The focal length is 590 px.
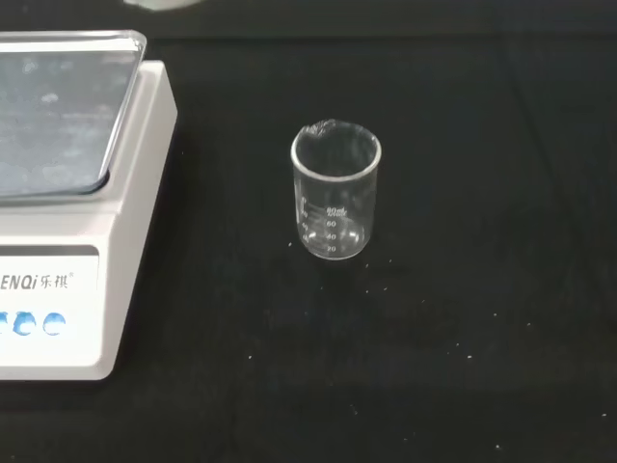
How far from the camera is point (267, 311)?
361mm

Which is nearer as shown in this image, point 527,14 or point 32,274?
point 32,274

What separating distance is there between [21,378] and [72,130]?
5.89 inches

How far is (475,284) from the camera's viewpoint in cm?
37.2

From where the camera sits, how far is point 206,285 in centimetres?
37.3

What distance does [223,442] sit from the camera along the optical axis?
1.016 feet

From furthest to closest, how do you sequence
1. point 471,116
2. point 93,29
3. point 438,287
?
point 93,29
point 471,116
point 438,287

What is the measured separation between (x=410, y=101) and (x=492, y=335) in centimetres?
22.2

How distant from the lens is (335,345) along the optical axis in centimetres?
34.5

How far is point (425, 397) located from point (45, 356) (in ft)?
0.672

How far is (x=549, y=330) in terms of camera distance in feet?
1.150

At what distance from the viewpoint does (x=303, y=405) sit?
1.055 feet

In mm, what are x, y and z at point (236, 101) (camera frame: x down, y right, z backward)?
(-110, -62, -493)

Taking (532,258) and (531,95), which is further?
(531,95)

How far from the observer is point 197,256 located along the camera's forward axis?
388 mm

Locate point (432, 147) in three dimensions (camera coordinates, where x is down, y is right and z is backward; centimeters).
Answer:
(-6.6, 9.3, -45.4)

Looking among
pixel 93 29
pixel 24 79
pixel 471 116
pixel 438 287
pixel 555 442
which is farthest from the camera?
pixel 93 29

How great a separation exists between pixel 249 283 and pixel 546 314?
0.598 ft

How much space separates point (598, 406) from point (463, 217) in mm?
145

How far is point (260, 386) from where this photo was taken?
0.329 metres

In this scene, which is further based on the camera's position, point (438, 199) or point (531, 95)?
point (531, 95)

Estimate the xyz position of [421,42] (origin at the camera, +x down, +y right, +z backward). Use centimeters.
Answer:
(-17.5, 10.2, -54.5)

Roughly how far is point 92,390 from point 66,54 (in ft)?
0.772
